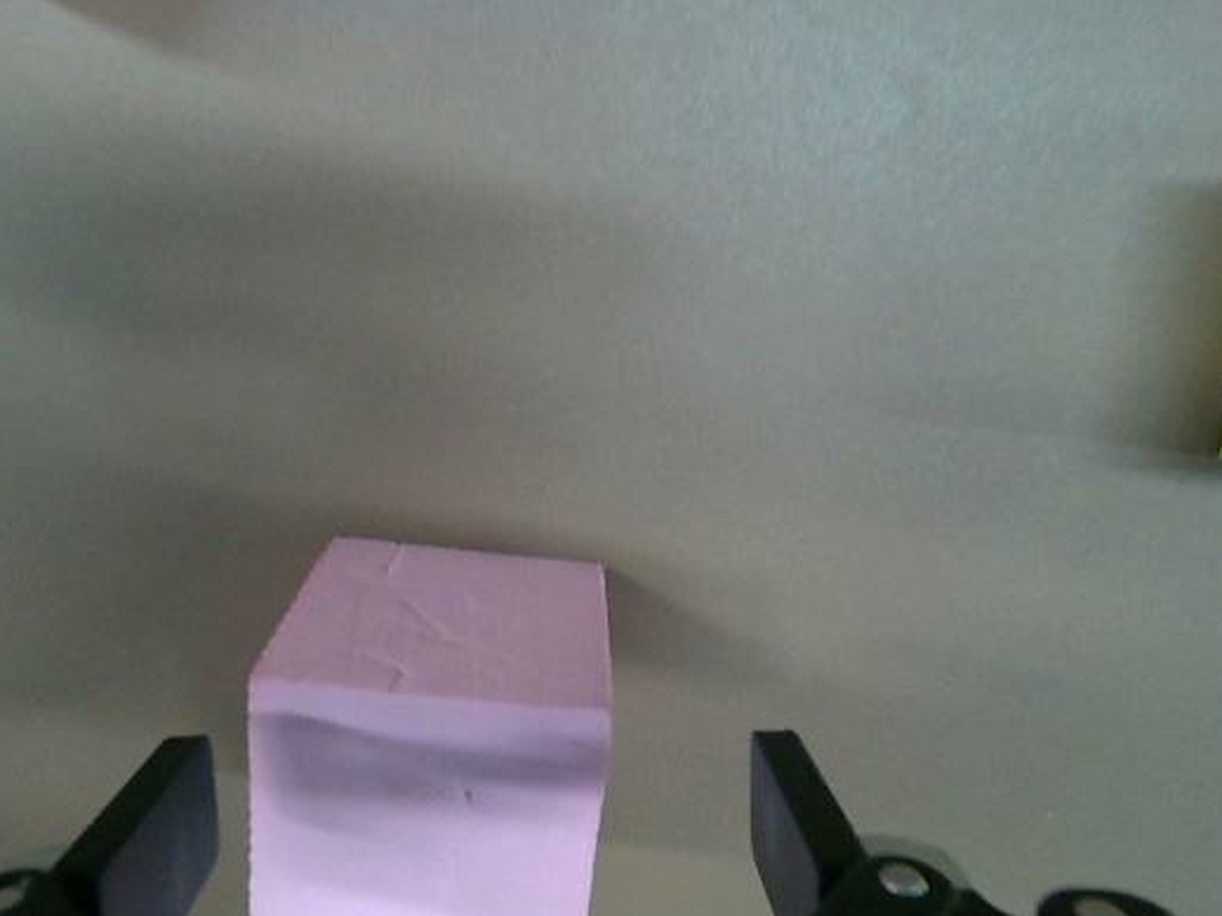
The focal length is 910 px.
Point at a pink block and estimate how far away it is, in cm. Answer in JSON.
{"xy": [432, 686], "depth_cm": 15.2}
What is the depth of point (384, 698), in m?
0.148
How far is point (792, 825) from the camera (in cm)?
12.3
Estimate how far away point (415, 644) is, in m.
0.165
